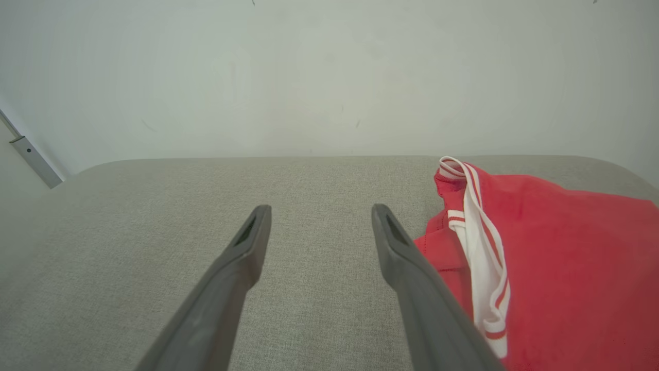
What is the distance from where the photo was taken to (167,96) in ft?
1.945

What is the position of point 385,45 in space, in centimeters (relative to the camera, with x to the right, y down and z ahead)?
(10.2, -24.9, 44.9)

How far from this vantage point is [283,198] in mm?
333

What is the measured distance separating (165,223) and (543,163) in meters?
0.532

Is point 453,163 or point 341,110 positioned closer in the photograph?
point 453,163

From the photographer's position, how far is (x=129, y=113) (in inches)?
25.30

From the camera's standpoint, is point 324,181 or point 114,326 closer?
point 114,326

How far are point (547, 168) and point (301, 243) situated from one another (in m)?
0.362

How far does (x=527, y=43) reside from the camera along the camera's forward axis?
406 millimetres

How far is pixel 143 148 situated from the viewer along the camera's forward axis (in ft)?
2.305

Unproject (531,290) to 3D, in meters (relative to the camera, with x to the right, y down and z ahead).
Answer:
(0.134, 0.070, 0.162)

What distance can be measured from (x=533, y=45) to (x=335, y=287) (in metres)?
0.500

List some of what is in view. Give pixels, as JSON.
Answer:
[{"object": "grey metal bar", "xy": [31, 155]}]

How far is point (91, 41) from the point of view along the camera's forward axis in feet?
1.804

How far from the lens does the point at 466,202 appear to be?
192 millimetres

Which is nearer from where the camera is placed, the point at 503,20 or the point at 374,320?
the point at 374,320

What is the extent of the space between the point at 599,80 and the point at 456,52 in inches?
9.90

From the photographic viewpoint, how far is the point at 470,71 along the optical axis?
447 millimetres
